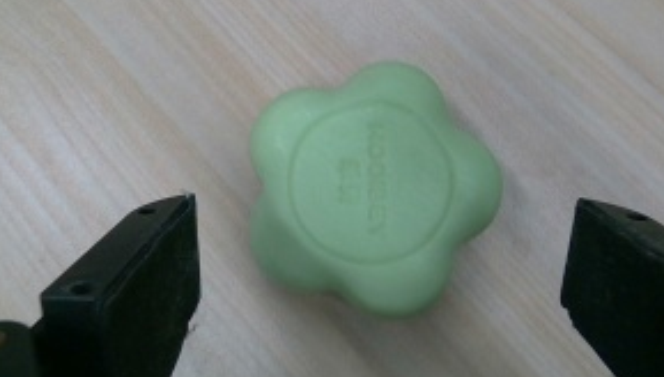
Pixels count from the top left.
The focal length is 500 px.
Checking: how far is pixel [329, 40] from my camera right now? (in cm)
Around 16.0 cm.
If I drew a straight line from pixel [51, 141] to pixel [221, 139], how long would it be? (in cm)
Around 5.4 cm.
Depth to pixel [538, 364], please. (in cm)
Around 15.0 cm.
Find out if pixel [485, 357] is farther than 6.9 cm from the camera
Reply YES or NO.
YES.
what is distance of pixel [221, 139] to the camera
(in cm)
Around 15.7 cm.
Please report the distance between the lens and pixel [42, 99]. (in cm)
Around 15.8 cm.
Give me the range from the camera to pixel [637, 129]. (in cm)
Around 15.8 cm.
